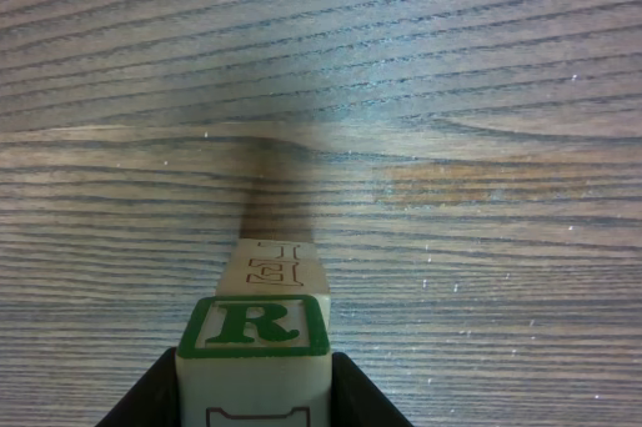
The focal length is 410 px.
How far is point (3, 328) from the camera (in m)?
0.176
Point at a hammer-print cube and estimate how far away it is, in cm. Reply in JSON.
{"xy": [252, 351], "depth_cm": 7.9}
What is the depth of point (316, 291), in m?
0.106
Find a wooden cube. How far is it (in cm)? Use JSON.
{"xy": [275, 267], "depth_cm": 12.5}
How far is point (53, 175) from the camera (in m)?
0.161
